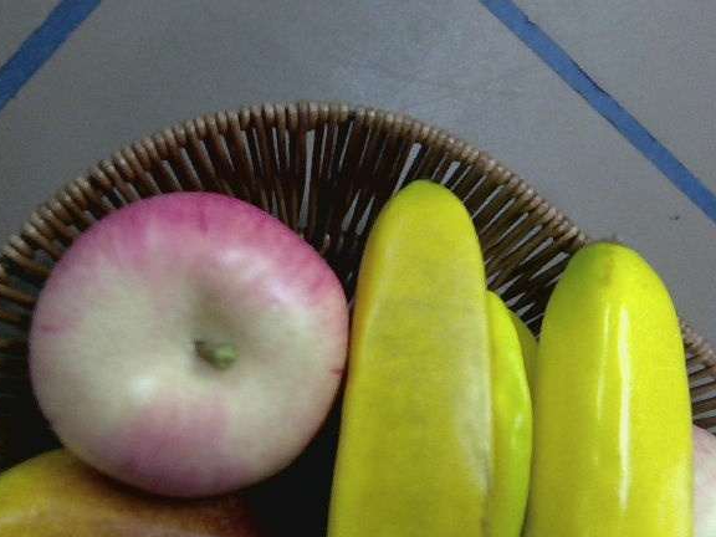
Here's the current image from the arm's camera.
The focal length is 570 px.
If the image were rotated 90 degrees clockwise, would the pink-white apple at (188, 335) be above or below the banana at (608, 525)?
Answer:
Above.
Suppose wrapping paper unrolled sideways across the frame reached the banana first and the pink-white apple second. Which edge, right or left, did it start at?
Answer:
Right.
